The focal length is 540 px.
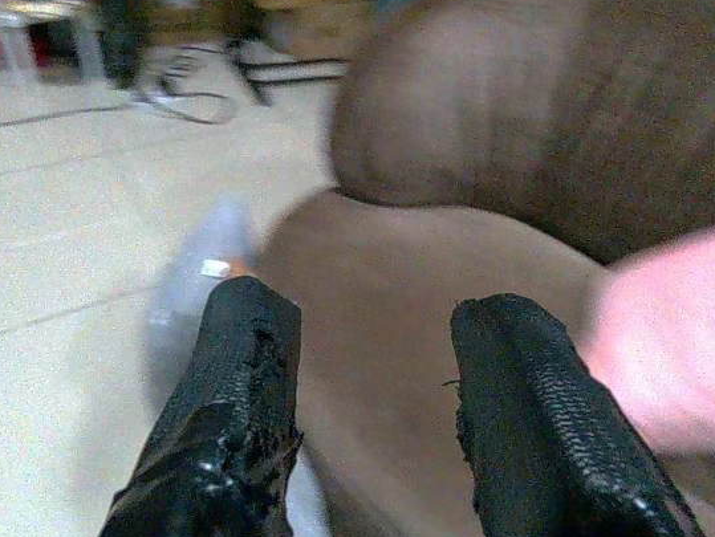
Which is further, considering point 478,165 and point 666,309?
point 478,165

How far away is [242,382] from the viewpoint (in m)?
0.066

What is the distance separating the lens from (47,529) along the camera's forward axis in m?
0.813

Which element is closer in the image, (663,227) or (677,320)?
(677,320)

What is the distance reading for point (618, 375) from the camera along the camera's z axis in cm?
55.9

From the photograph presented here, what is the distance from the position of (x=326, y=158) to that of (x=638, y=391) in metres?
0.538

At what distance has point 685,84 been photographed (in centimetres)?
71.6

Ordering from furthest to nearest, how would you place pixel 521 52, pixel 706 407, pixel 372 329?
1. pixel 521 52
2. pixel 372 329
3. pixel 706 407

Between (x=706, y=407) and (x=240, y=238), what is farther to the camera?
(x=240, y=238)

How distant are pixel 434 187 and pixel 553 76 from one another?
0.763ft

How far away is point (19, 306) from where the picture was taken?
3.567 feet

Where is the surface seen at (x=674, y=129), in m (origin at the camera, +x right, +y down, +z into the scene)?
(0.419, -0.184, 0.724)

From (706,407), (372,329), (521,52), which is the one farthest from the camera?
(521,52)

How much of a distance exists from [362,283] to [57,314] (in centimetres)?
74.2

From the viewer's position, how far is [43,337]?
1043mm

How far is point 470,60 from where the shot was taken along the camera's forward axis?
30.37 inches

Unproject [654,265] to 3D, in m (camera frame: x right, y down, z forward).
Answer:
(0.339, -0.003, 0.625)

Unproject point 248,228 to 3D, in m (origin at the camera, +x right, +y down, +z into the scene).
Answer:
(-0.166, -0.060, 0.820)

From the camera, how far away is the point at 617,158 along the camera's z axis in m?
0.766

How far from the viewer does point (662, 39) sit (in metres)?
0.728

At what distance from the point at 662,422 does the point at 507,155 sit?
0.453m

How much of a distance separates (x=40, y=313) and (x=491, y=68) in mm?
976

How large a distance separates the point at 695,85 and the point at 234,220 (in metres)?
0.651
